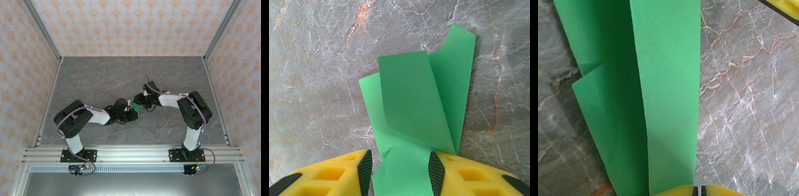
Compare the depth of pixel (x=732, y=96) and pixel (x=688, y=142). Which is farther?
Pixel (x=732, y=96).
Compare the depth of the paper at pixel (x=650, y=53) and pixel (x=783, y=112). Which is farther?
Pixel (x=783, y=112).
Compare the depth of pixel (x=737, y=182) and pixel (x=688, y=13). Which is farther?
Pixel (x=737, y=182).
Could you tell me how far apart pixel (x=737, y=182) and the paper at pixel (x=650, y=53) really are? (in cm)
About 8 centimeters.
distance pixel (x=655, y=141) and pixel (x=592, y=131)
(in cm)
About 2 centimeters.
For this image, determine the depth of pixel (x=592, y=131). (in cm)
About 7 centimeters.
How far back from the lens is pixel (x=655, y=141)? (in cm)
About 8 centimeters.
